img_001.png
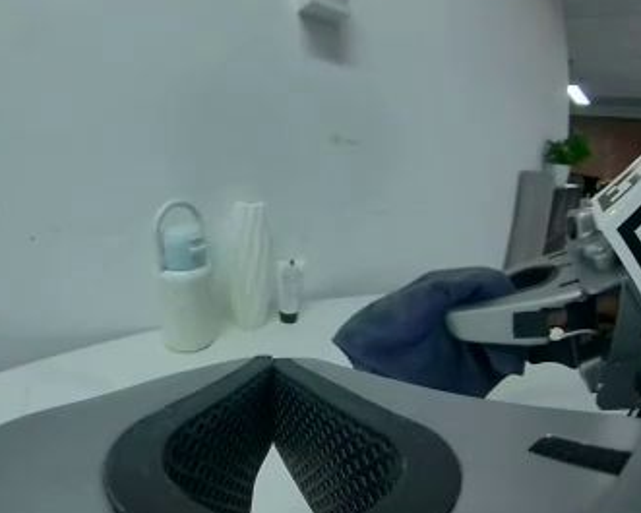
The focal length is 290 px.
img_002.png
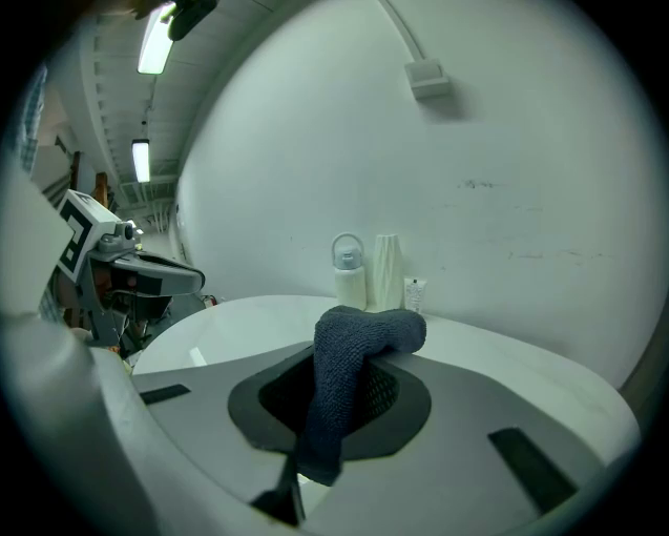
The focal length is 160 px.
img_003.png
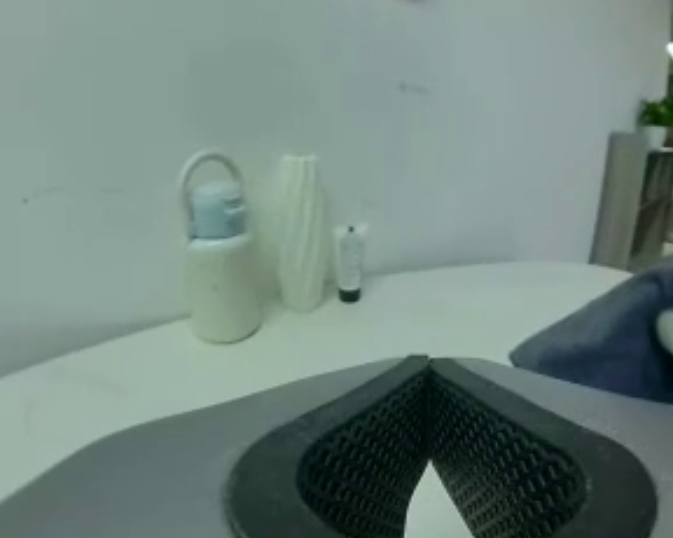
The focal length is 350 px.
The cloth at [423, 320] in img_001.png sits 23.4 centimetres from the camera.
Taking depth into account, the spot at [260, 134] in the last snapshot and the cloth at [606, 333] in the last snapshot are 43.0 centimetres apart.
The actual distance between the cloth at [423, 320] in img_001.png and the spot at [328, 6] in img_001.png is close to 49.4 centimetres.
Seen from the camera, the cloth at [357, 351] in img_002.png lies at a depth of 7.3 centimetres.
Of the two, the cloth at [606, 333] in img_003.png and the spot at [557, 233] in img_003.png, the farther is the spot at [557, 233] in img_003.png.
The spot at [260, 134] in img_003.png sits 44.1 centimetres from the camera.
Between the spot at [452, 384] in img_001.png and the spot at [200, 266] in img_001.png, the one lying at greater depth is the spot at [200, 266] in img_001.png.
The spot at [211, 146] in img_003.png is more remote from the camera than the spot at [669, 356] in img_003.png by 28.6 centimetres.
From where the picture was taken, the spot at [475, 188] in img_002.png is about 24.7 centimetres away.
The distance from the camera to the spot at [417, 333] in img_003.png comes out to 46.4 centimetres.
